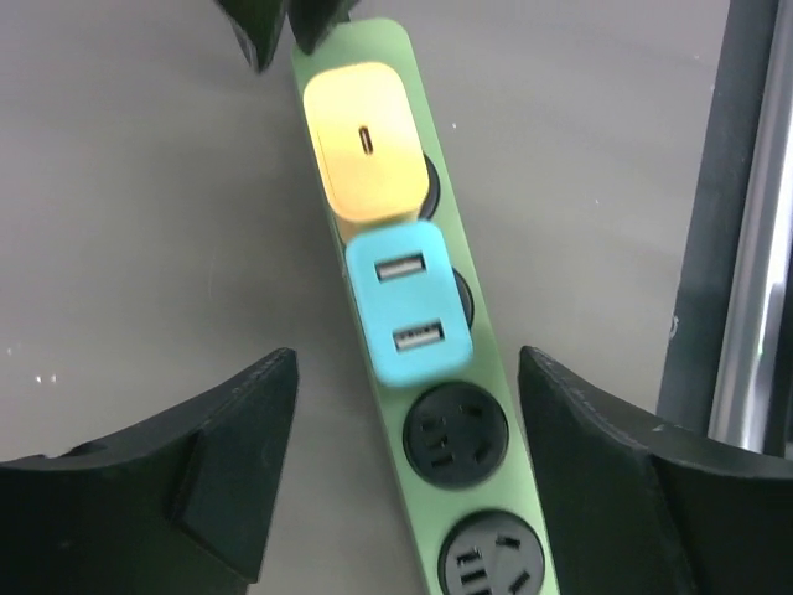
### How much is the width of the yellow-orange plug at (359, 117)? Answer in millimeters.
About 27 mm.

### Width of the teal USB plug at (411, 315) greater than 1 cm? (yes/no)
yes

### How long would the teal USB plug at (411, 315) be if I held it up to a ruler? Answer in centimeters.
Approximately 4 cm.

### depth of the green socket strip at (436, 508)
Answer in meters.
Close to 0.16 m.

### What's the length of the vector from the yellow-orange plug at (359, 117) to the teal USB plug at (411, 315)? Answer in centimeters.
Somewhere around 5 cm.

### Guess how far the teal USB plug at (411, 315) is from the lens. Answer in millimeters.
About 121 mm.

